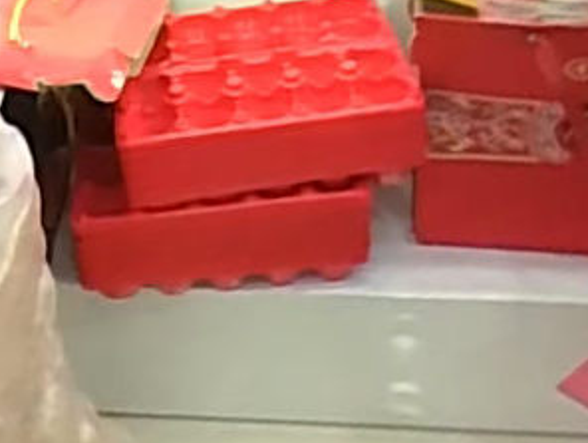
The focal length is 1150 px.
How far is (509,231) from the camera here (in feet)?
3.300

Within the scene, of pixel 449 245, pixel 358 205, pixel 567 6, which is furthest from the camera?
pixel 449 245

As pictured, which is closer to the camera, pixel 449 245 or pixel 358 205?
pixel 358 205

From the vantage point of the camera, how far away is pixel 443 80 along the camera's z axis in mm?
893

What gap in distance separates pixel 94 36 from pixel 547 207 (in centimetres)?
40.6

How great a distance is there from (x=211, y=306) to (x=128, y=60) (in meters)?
0.252

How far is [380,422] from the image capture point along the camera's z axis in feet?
3.446

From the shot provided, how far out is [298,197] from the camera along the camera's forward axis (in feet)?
3.000

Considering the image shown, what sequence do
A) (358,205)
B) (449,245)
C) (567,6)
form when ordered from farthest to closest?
(449,245), (358,205), (567,6)

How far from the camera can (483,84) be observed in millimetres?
891

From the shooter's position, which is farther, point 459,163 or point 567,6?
point 459,163

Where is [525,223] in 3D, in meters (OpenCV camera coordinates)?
(0.198, 0.001, 0.997)

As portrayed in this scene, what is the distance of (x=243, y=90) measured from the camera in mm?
897

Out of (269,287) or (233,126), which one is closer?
(233,126)

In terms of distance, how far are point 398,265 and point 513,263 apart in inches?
3.87

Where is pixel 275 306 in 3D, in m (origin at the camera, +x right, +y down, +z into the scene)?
(-0.016, 0.072, 0.991)

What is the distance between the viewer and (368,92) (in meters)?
0.899

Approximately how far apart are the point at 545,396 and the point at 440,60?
32.7cm

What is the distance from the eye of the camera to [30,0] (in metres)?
0.887

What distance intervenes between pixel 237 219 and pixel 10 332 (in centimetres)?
30.4

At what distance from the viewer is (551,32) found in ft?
2.751

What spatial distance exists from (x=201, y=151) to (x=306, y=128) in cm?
8.3

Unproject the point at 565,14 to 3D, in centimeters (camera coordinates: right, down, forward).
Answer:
(19.9, -15.1, 84.3)
